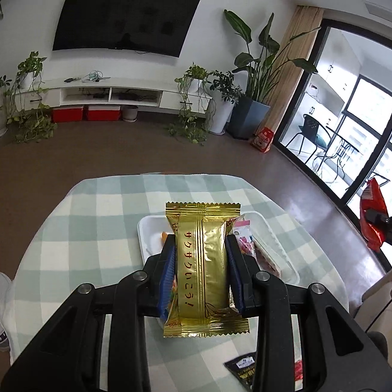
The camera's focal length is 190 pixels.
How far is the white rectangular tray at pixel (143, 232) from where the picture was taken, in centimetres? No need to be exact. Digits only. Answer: 30
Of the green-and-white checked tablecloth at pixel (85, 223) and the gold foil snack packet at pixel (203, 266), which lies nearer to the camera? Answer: gold foil snack packet
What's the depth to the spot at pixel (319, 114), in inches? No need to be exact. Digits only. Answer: 99
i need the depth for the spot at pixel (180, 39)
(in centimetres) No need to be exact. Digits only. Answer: 141
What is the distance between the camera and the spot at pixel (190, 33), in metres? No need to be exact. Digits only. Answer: 1.42
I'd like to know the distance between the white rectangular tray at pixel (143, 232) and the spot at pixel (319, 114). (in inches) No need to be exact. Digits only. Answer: 138
